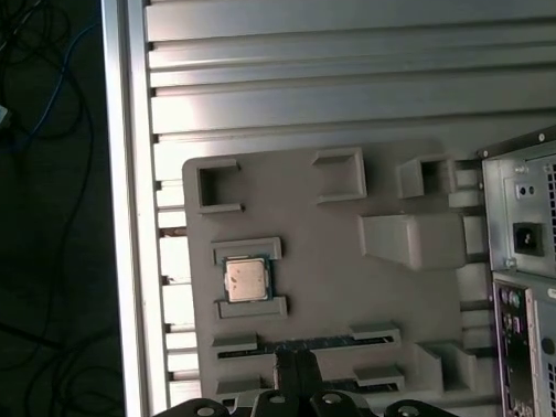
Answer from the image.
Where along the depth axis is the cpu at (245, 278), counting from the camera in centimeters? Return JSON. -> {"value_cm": 34.6}
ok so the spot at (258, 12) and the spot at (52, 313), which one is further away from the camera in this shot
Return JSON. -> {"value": "spot at (52, 313)"}
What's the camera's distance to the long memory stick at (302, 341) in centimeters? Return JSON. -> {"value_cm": 35.7}
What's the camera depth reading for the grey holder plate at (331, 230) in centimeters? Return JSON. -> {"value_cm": 36.3}
